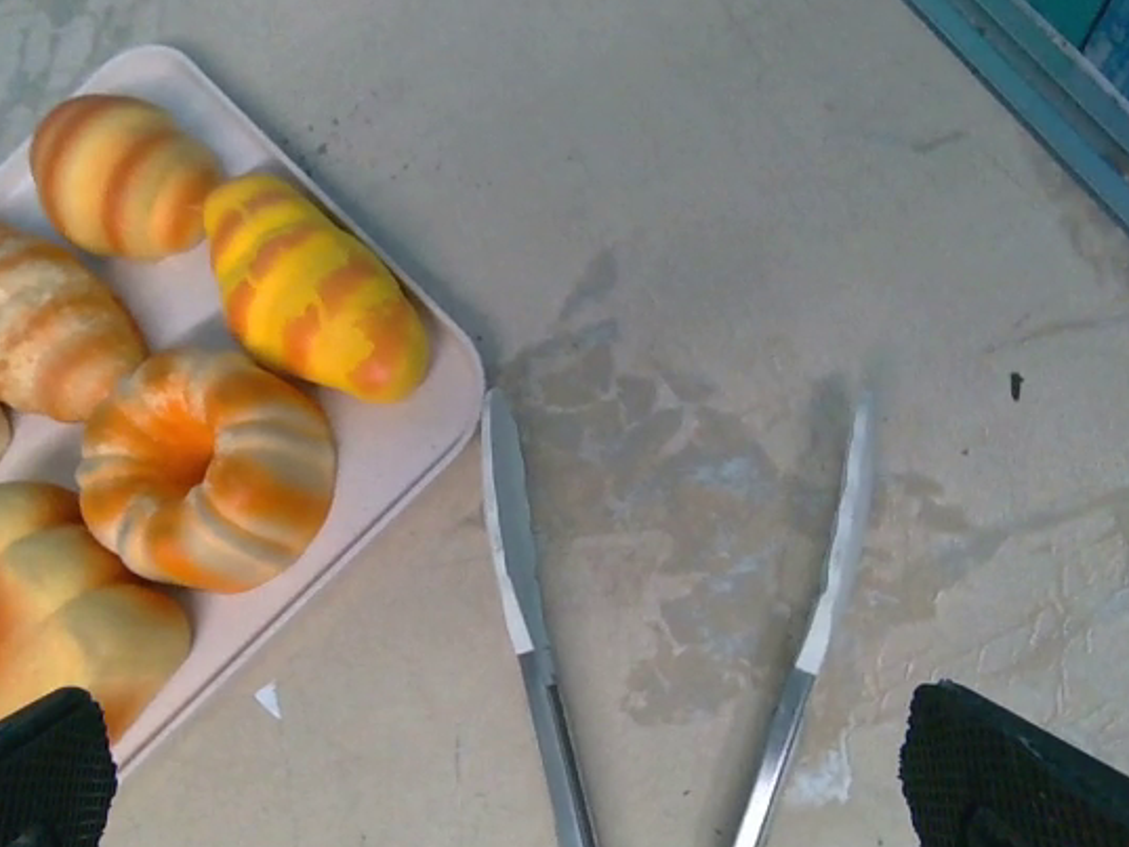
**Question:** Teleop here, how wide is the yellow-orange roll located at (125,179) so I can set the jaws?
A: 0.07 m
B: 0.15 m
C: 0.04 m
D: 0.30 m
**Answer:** A

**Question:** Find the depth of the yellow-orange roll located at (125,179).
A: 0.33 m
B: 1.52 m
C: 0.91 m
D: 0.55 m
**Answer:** A

